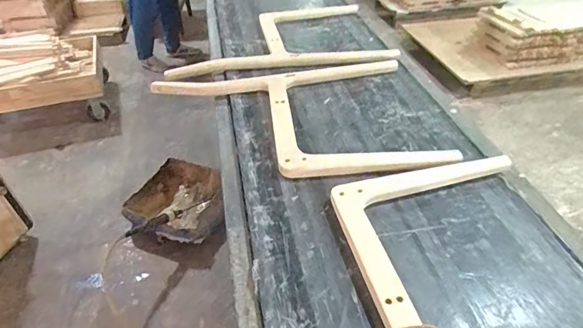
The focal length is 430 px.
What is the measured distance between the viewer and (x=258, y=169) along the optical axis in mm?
1026

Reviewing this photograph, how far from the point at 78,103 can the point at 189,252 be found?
1.171 metres

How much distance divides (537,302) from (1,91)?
2239 millimetres

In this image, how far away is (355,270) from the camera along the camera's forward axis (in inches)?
31.00

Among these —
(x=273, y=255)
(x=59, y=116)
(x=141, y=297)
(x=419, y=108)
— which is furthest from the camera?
(x=59, y=116)

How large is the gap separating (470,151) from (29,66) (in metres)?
1.958

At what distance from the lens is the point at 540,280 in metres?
0.756

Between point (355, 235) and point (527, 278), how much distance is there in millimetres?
311

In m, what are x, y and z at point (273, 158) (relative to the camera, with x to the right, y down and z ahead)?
(-0.044, -0.012, 1.050)

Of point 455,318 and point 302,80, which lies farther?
point 302,80

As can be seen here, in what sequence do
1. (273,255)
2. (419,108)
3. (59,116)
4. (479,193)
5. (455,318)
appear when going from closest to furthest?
(455,318), (273,255), (479,193), (419,108), (59,116)

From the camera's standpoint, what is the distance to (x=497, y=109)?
2.526 m

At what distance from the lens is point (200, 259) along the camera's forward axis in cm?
170.4

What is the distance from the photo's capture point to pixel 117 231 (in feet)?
5.939

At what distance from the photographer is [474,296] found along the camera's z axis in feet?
2.431

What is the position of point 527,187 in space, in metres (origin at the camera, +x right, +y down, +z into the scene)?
(0.531, 0.052, 0.959)

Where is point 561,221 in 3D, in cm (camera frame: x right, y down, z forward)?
(56.4, 12.1, 89.0)

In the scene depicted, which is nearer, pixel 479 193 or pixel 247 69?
pixel 479 193

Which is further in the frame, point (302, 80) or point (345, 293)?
point (302, 80)

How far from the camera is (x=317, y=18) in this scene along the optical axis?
183.3 centimetres

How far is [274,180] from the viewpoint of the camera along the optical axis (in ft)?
3.243

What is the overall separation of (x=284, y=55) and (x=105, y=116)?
4.578 ft

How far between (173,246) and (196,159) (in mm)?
605
